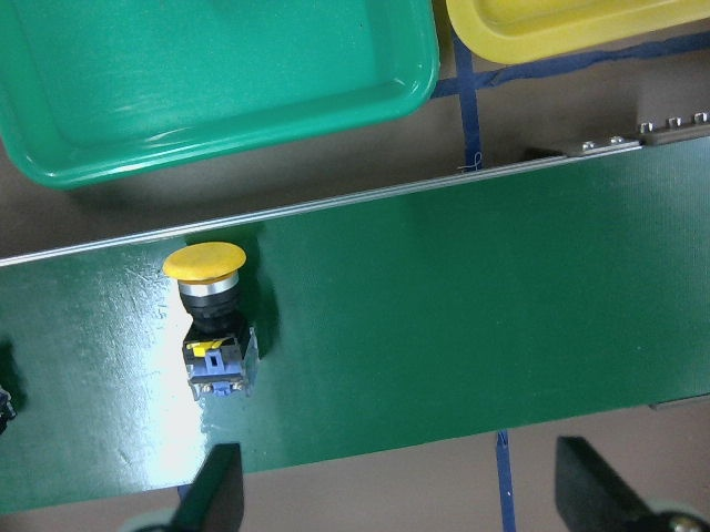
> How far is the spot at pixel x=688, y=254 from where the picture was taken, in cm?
27.2 cm from the camera.
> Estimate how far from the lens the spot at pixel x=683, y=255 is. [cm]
Maybe 27.2 cm.
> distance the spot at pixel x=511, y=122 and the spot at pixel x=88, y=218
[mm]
Around 275 mm, point to point.
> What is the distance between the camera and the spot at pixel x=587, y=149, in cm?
Maybe 26.2 cm.
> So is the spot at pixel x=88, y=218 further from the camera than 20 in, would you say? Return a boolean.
false
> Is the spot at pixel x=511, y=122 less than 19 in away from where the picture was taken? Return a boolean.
true
